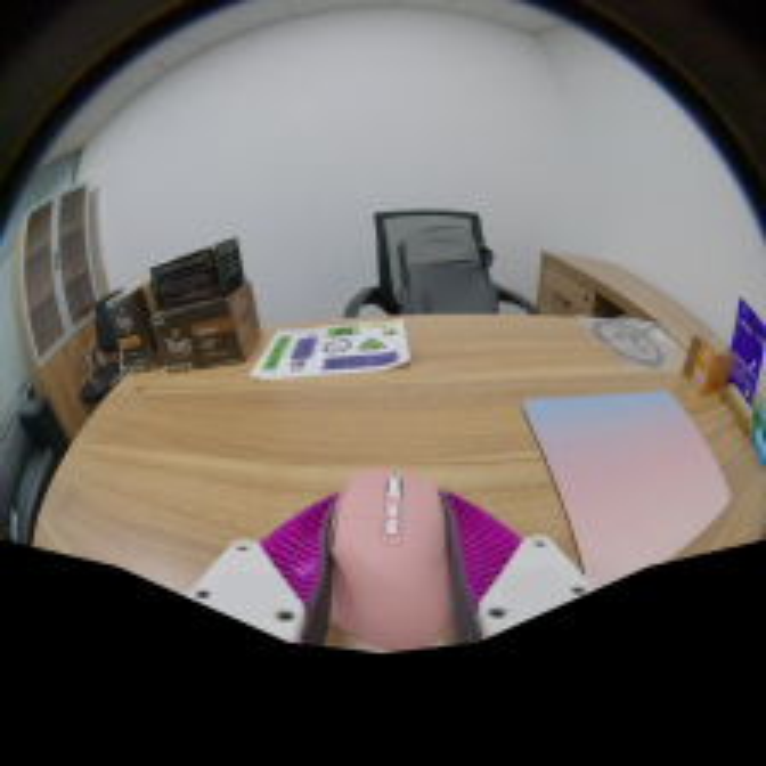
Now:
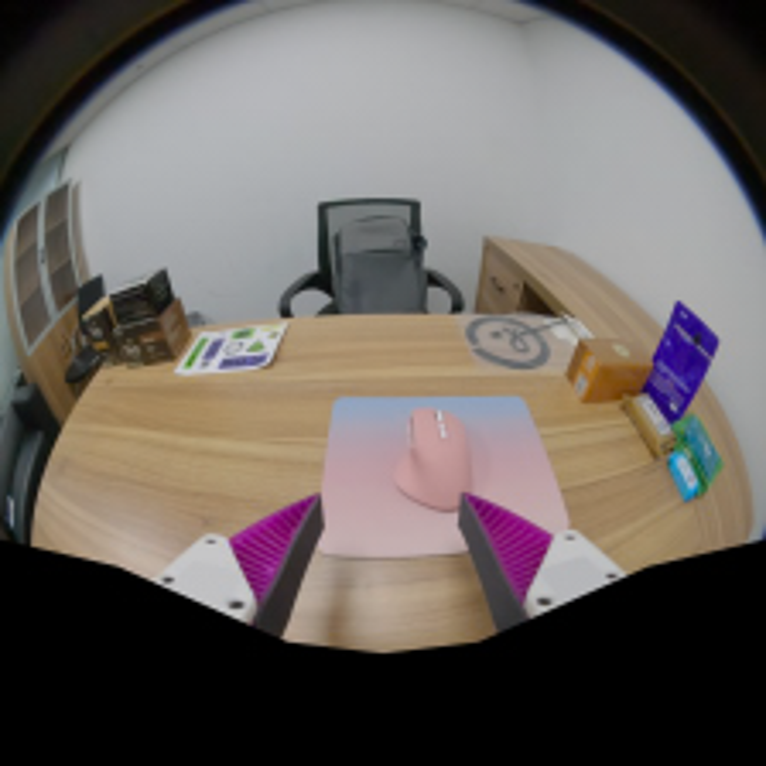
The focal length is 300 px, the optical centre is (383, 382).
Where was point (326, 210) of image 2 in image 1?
[384, 220]
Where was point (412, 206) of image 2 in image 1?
[471, 219]
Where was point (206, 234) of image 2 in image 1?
[242, 248]
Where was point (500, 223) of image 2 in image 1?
[546, 240]
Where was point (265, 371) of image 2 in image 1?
[400, 372]
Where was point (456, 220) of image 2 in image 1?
[505, 237]
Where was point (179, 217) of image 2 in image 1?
[211, 229]
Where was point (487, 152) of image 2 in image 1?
[529, 167]
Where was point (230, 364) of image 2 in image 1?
[340, 365]
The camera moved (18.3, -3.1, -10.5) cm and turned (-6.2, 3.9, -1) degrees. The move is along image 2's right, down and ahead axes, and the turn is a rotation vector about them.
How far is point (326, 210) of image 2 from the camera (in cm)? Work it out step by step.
Same point in image 1: (384, 220)
Lens distortion: too large to triangulate
Depth by eye ≈ 106.7 cm
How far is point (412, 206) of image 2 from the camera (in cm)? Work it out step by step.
Same point in image 1: (471, 219)
Lens distortion: too large to triangulate
Depth by eye ≈ 108.3 cm
